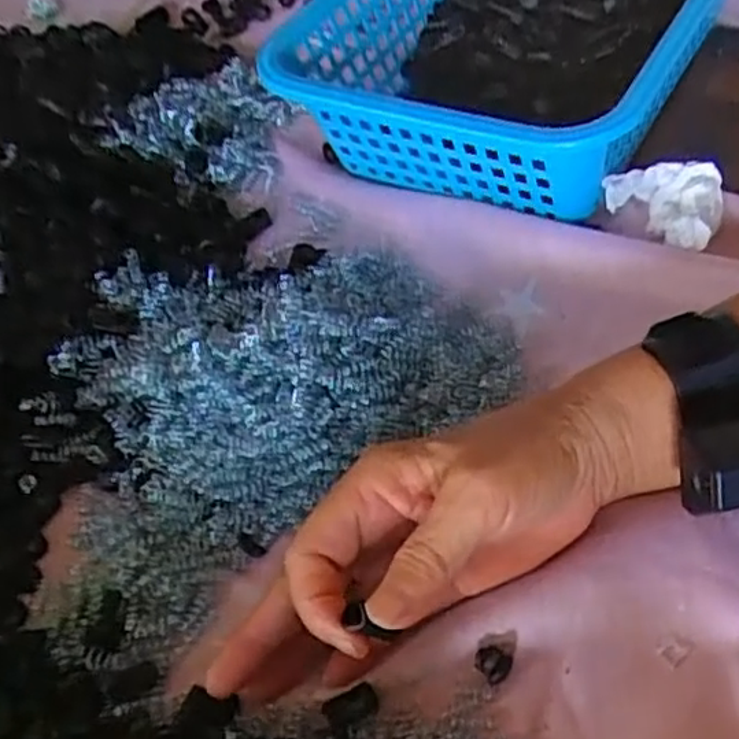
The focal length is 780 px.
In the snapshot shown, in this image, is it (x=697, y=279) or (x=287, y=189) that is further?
(x=287, y=189)

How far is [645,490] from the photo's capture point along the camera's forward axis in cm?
31.1

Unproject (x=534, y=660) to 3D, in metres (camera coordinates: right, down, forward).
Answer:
(0.065, 0.116, 0.292)

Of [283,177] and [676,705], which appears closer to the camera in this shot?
[676,705]

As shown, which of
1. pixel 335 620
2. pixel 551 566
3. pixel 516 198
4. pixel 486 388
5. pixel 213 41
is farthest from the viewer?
pixel 213 41

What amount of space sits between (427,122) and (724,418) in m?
0.220

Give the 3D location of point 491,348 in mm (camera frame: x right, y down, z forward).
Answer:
(63, -9, 391)

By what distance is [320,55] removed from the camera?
49.8cm

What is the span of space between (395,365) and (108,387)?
0.141 metres

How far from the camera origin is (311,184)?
1.715ft

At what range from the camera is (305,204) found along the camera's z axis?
0.510m

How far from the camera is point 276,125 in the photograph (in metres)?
0.568

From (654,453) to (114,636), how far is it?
0.773 feet

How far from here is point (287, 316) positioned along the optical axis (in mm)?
401

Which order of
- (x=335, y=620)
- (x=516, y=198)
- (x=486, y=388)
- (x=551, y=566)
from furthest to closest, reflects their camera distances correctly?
1. (x=516, y=198)
2. (x=486, y=388)
3. (x=551, y=566)
4. (x=335, y=620)

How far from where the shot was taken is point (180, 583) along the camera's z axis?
1.136 feet

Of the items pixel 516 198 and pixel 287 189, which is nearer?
pixel 516 198

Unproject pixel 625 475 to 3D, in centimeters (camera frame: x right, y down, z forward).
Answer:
(10.3, 4.2, 29.7)

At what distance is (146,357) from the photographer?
414 millimetres

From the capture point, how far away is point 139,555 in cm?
35.8

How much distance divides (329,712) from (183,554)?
10.2 cm

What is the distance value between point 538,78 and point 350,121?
4.97 inches

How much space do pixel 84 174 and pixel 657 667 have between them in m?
0.414
